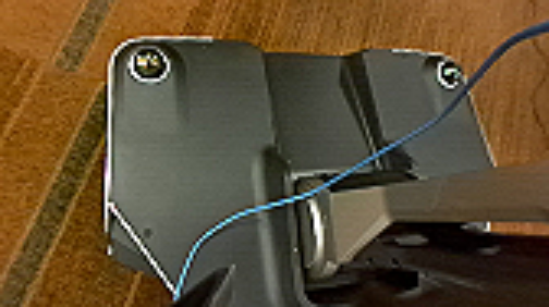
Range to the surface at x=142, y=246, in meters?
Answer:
0.348 meters
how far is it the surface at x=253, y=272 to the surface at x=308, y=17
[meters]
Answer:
0.721 meters
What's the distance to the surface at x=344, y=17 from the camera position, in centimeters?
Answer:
87.3 centimeters
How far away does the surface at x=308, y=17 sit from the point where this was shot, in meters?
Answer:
0.835 meters
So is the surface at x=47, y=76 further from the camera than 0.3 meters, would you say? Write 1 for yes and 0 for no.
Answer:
1
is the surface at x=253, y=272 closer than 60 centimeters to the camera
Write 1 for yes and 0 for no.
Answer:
1
